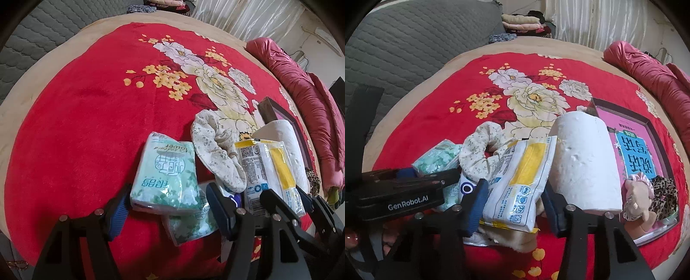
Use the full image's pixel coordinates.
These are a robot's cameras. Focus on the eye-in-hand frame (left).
Which is farther out, the point at [142, 170] or the cream floral fabric scrunchie at [216, 151]?
a. the cream floral fabric scrunchie at [216, 151]
b. the point at [142, 170]
a
Please tell me the depth of the red floral fleece blanket at [86, 129] as seen from the camera.
a. 39 cm
b. 27 cm
c. 13 cm
d. 19 cm
c
How much more distant from the viewpoint is the point at [154, 41] than the point at [86, 187]?
a. 11 cm
b. 7 cm
c. 27 cm
d. 18 cm
d
Would you say the point at [151, 231] sits under 5 cm away from the camera?
a. No
b. Yes
a
